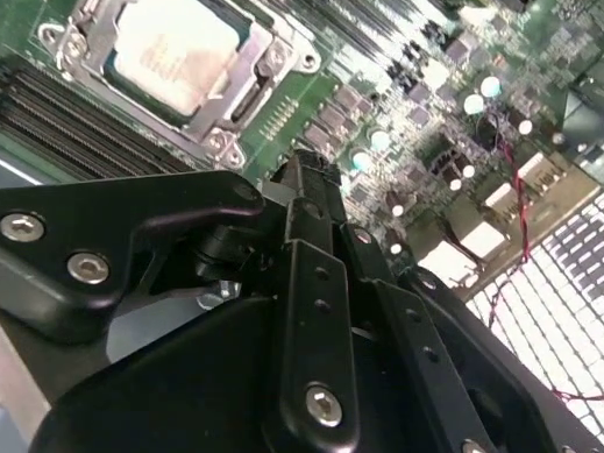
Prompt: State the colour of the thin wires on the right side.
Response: The thin wires on the right look mostly red.

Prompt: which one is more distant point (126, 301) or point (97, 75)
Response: point (97, 75)

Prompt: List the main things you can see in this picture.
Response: A black robotic gripper, a circuit board with a processor in its socket, memory slots, thin red wires and a metal grille are in view.

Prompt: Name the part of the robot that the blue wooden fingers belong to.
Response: The gripper, but its fingers are black and not wooden.

